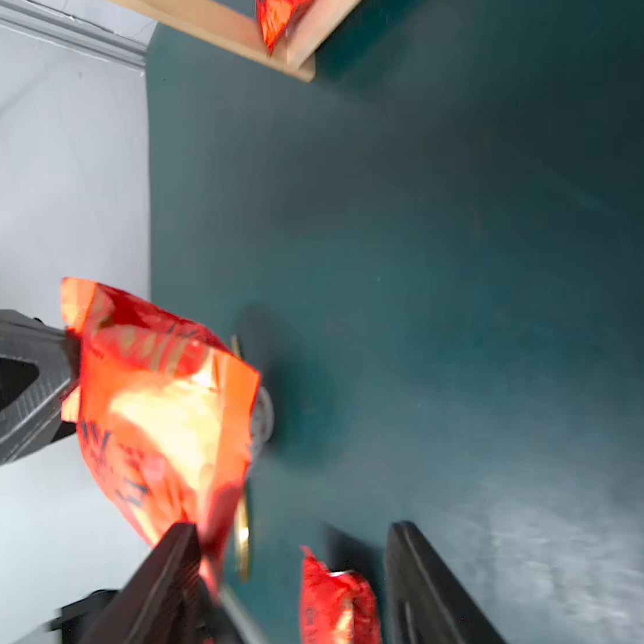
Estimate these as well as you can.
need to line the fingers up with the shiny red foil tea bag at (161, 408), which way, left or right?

For the shiny red foil tea bag at (161, 408), it's left.

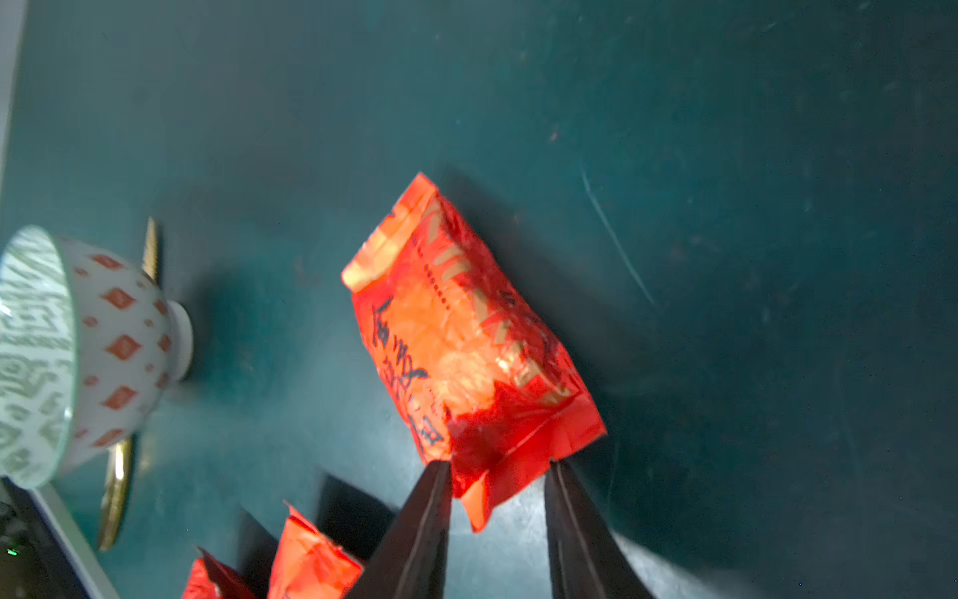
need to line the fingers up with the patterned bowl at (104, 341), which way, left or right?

For the patterned bowl at (104, 341), it's left.

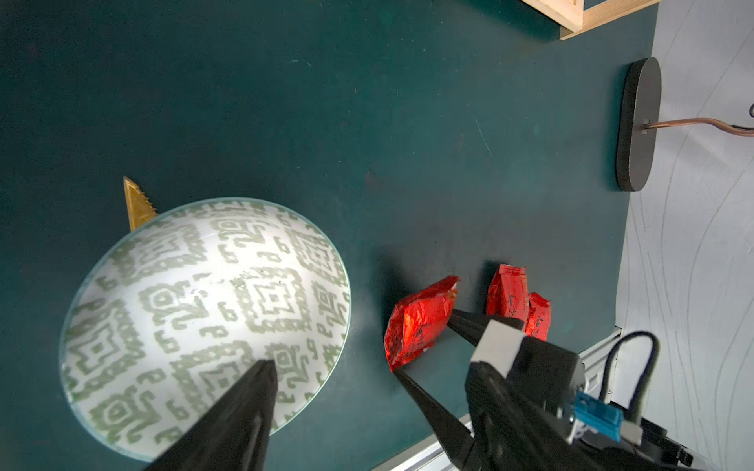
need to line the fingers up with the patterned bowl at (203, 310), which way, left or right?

For the patterned bowl at (203, 310), it's left.

